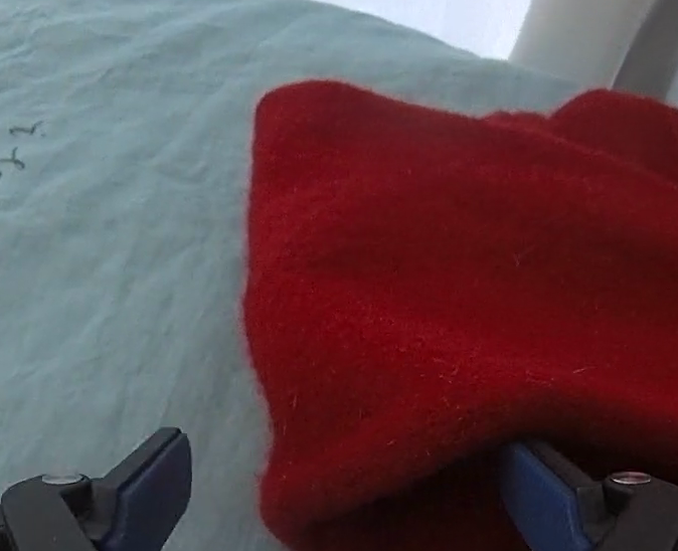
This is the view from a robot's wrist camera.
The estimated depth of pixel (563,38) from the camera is 41.2 cm.
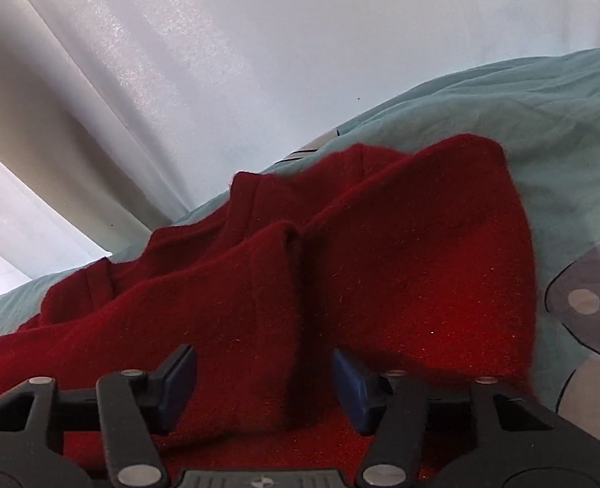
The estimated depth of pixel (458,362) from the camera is 12.4 cm.
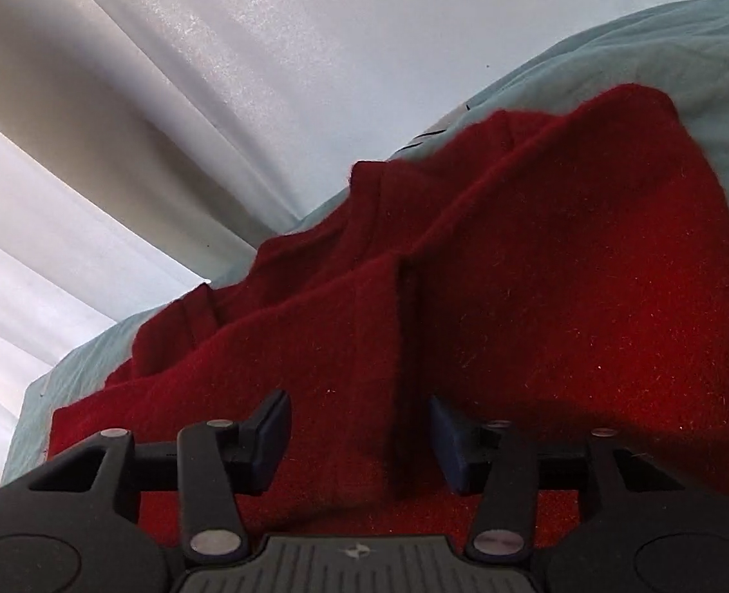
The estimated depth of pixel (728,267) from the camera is 10.8 cm.
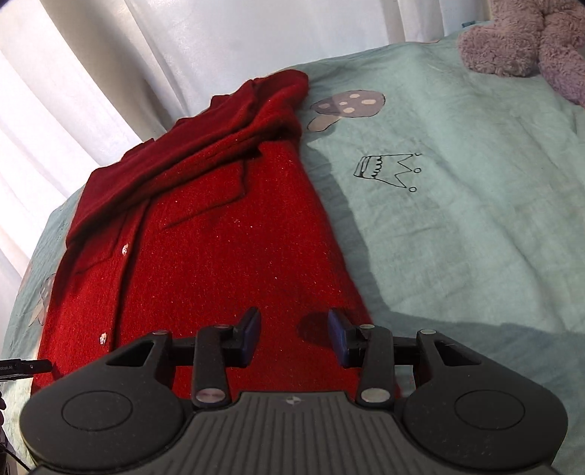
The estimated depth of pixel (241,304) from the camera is 19.8 cm.
